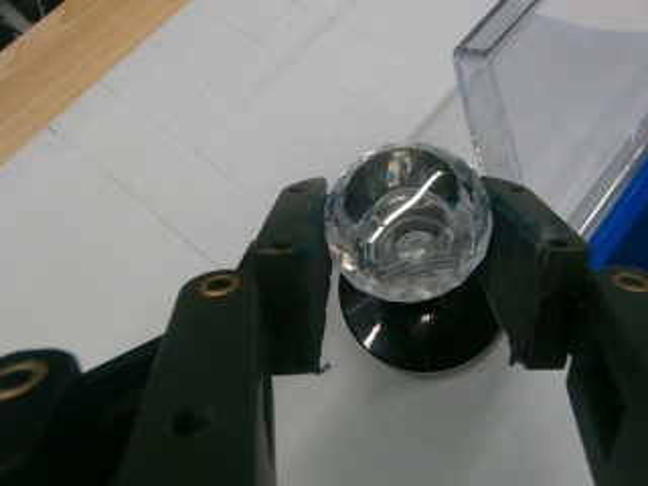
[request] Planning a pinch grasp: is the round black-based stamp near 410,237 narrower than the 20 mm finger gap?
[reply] nope
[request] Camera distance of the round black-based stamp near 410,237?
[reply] approx. 94 mm
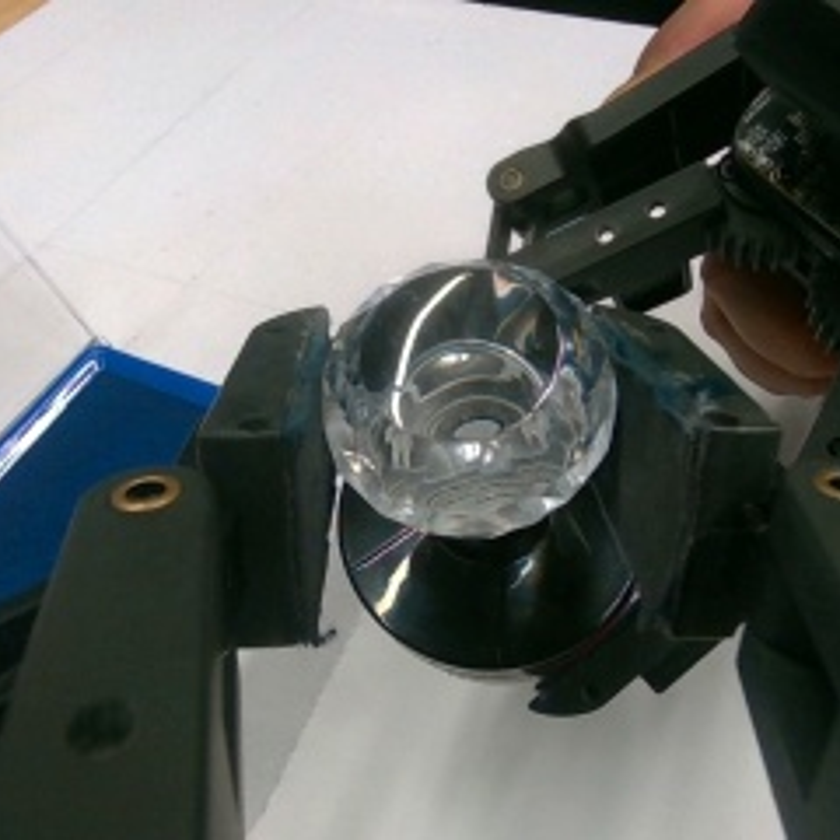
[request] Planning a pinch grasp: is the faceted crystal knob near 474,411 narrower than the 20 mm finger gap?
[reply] nope
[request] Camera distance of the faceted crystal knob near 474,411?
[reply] approx. 93 mm
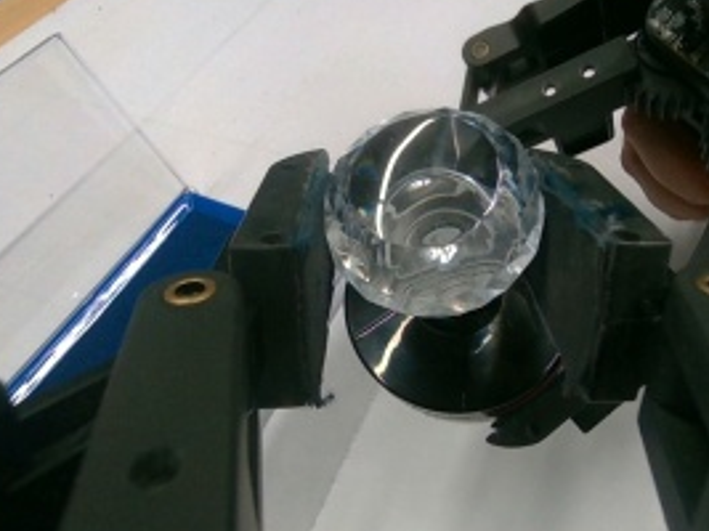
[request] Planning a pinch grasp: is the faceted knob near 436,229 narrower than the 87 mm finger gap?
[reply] yep
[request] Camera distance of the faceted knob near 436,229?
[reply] approx. 94 mm
